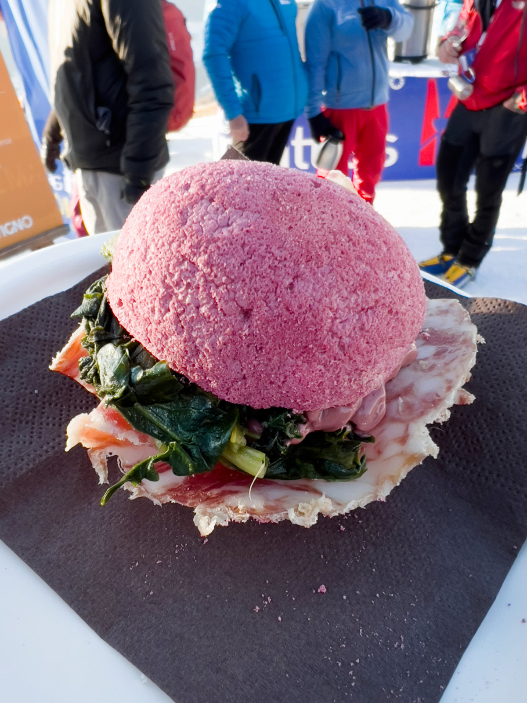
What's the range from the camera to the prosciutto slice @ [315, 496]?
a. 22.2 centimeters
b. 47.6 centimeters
a. 22.2 centimeters
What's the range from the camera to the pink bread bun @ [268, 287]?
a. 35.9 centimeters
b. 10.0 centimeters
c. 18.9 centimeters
c. 18.9 centimeters
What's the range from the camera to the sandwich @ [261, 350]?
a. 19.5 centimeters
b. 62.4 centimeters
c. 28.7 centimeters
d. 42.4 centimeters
a. 19.5 centimeters
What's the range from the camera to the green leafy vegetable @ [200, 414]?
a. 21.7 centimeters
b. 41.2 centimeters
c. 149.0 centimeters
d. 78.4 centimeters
a. 21.7 centimeters
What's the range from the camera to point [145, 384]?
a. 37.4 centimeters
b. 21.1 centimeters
b. 21.1 centimeters
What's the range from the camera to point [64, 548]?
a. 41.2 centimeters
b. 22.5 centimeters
b. 22.5 centimeters
